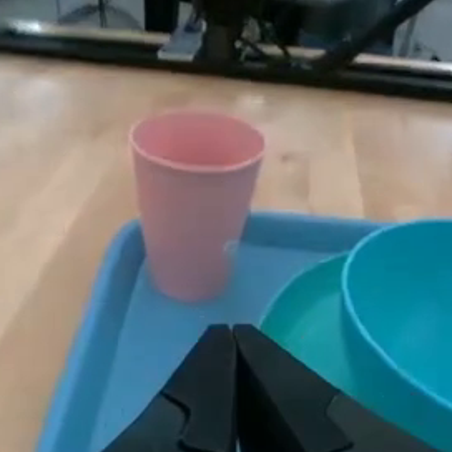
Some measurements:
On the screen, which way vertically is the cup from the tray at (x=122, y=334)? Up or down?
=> Up
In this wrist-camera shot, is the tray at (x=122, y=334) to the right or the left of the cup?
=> Left
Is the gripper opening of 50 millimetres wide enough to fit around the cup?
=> Nope
